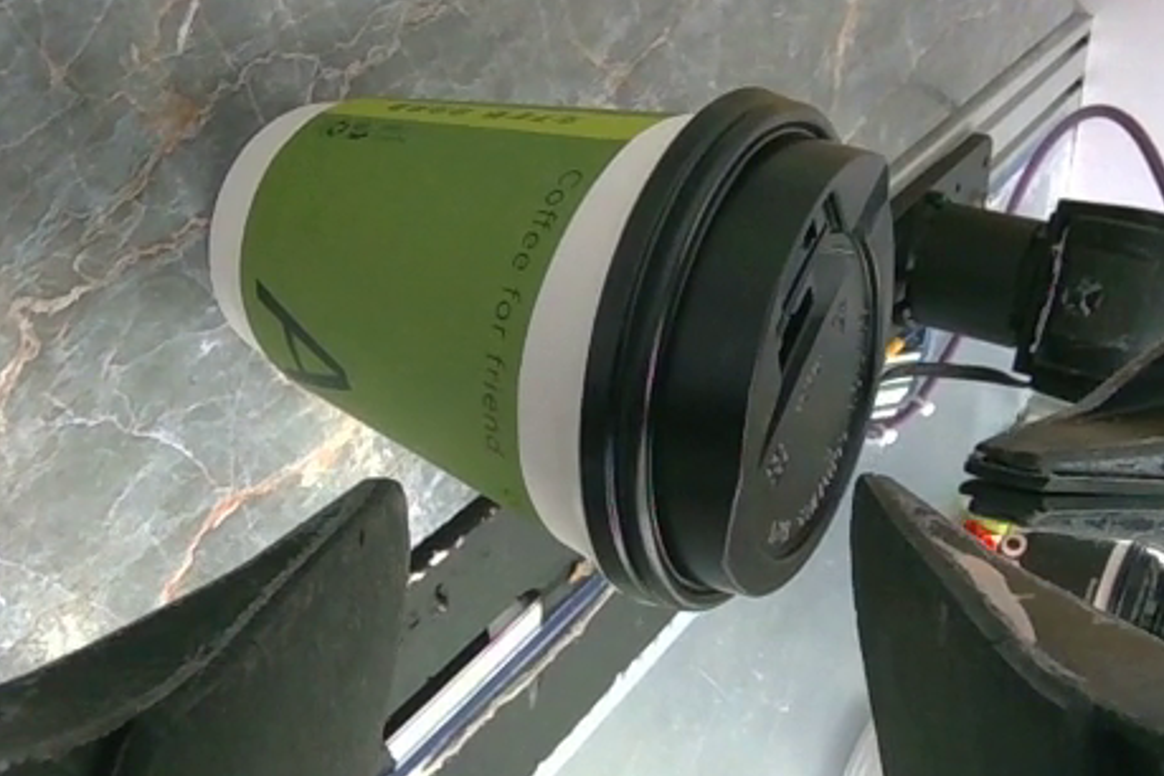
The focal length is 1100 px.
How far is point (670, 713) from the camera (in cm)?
47.3
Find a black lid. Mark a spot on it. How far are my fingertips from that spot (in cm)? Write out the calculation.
Where the fingertips would meet: pixel (624, 498), depth ≈ 14.9 cm
Black lid: pixel (744, 313), depth ≈ 15.5 cm
Forward = object depth − fingertip depth = 15.5 − 14.9 = 0.6 cm
Right of the fingertips ≈ 1.7 cm
Down from the fingertips ≈ -2.5 cm
Straight-line distance = √(forward² + right² + down²) = √(0.6² + 1.7² + (-2.5)²) = 3.1 cm
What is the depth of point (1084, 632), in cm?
9.0
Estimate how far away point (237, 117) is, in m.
0.223
